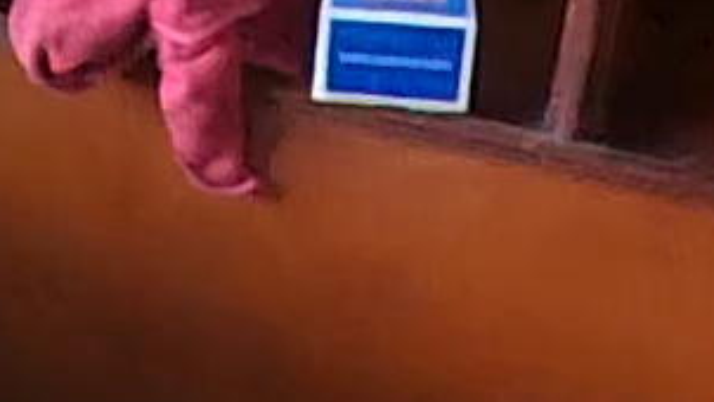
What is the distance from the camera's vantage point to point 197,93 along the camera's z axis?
58.6 cm

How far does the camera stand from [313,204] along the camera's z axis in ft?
2.04

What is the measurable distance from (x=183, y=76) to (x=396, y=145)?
0.10m

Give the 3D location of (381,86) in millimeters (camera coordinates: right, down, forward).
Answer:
(10, -48, 583)

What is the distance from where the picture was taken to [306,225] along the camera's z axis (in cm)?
63.1

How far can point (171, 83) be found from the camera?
0.58 m

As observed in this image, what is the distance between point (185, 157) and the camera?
0.61 m

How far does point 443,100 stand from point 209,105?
3.91 inches

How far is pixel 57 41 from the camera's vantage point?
22.83 inches

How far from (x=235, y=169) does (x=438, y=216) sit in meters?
0.09

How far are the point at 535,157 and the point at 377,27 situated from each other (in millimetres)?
87

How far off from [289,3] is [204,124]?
7.6cm

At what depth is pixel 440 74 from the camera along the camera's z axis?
1.901 feet

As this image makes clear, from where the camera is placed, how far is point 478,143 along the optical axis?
58.8cm

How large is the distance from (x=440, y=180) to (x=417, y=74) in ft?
0.17

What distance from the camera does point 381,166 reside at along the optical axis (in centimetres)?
60.1

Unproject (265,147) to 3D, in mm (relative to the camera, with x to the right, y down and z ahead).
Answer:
(-40, -23, 605)

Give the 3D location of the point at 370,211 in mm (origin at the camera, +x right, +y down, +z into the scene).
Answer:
(6, 5, 621)
